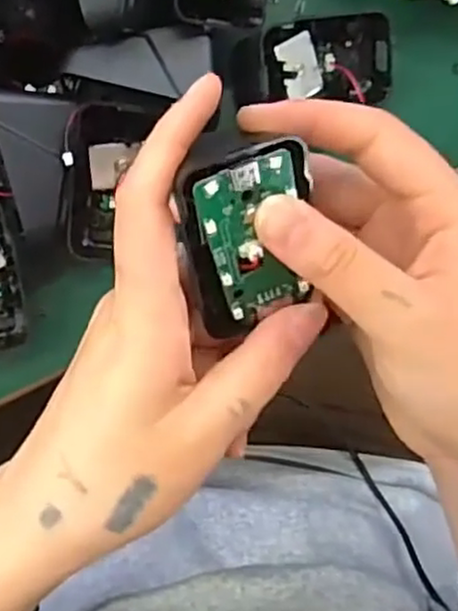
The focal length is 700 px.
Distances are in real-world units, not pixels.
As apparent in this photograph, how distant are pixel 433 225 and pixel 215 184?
0.073 meters

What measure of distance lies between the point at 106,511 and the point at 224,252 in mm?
89

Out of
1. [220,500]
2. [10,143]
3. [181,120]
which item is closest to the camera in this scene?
[181,120]

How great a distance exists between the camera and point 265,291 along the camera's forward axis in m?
0.243

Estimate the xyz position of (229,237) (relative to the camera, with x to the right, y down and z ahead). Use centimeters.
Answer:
(0.0, -2.2, 22.4)

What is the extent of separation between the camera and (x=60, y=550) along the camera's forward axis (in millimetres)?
226

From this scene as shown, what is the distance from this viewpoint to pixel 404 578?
0.389 meters

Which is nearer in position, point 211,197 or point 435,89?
point 211,197

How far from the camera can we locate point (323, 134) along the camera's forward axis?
0.225 meters

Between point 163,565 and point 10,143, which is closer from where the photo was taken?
point 10,143

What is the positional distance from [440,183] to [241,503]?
225mm

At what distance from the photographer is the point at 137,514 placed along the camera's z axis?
0.737 feet

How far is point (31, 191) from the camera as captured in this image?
10.79 inches

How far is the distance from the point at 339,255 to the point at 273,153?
0.120 ft

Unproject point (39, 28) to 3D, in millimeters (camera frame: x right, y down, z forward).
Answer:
(-84, -123, 294)

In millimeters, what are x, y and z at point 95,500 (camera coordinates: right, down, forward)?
(-42, 60, 222)

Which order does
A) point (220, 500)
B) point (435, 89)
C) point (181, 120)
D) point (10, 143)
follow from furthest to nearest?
1. point (220, 500)
2. point (435, 89)
3. point (10, 143)
4. point (181, 120)

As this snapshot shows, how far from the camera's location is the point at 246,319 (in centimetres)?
24.4

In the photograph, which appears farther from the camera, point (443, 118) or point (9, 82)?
point (443, 118)

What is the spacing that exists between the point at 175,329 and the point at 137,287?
0.018 meters

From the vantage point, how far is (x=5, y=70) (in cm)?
29.4

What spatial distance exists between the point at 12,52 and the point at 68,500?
0.192 meters

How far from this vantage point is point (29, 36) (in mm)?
294
